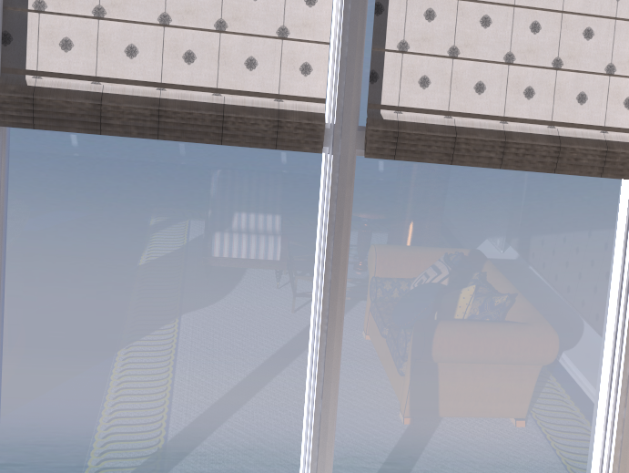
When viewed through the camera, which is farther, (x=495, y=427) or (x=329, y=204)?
(x=495, y=427)

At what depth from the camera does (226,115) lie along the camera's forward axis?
11.5ft

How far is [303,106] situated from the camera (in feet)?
11.8

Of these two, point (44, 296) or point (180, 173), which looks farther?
point (180, 173)

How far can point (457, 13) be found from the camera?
3.67 meters

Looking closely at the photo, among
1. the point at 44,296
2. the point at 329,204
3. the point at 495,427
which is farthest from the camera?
the point at 495,427

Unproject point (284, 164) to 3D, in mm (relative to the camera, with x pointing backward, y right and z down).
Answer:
(-27019, -988, -2376)

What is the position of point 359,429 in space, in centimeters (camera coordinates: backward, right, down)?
(-2508, 140, 607)

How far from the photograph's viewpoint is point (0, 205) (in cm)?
351

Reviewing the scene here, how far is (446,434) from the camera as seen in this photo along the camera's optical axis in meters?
25.5

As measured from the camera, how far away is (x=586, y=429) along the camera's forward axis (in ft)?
83.8

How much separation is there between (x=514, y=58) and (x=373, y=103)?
2.28ft

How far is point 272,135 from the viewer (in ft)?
11.6

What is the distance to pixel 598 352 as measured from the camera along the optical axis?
25.9 meters

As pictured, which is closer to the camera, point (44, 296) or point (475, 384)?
point (44, 296)

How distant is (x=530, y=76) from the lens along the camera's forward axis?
12.2ft

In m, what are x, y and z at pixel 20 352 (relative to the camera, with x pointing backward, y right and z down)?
(-23.11, -8.31, 3.28)

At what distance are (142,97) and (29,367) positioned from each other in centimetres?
2141

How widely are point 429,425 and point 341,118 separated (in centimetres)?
2305

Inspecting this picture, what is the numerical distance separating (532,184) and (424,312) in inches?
230

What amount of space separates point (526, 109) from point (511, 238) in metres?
23.8

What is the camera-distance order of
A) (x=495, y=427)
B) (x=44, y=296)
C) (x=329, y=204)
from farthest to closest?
(x=495, y=427)
(x=44, y=296)
(x=329, y=204)

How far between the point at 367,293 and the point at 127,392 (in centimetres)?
799
